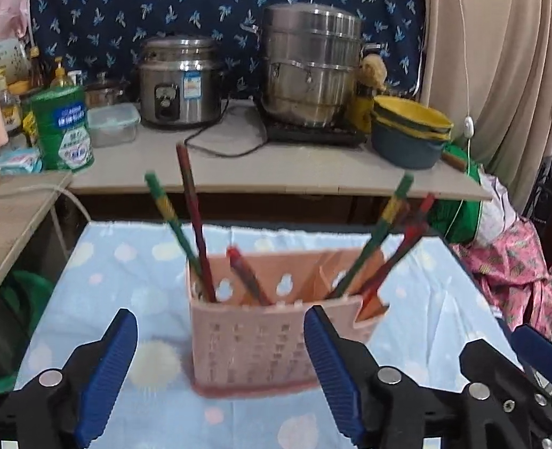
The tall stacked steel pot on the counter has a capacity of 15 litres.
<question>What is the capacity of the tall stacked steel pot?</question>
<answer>The tall stacked steel pot has a capacity of 15 litres.</answer>
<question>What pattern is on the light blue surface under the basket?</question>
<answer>It has a pattern of pale round dots.</answer>
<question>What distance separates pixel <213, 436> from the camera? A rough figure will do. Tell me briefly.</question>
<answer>It's roughly 27 cm from the lens.</answer>
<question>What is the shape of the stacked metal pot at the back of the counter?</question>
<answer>Cylindrical</answer>
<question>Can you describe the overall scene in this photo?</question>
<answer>A pink plastic basket holding several red and green sticks sits on a light blue dotted surface, with dark gripper parts in the foreground. Behind it is a kitchen counter with metal cookware, containers and a stack of bowls or basins. A dark patterned covering is on the wall and a beige curtain hangs to the right.</answer>
